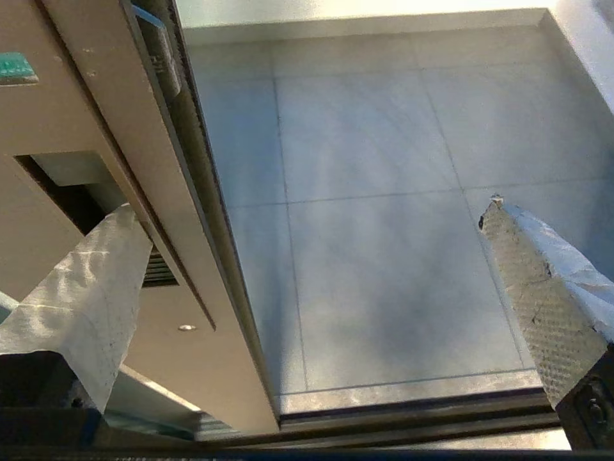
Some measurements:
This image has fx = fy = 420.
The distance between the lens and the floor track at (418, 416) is 105.6 cm.
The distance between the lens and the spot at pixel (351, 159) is 145.9 cm.
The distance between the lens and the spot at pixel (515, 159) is 147.2 cm.
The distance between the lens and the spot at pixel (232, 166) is 142.8 cm.
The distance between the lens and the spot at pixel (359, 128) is 152.6 cm.
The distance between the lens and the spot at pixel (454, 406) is 108.1 cm.
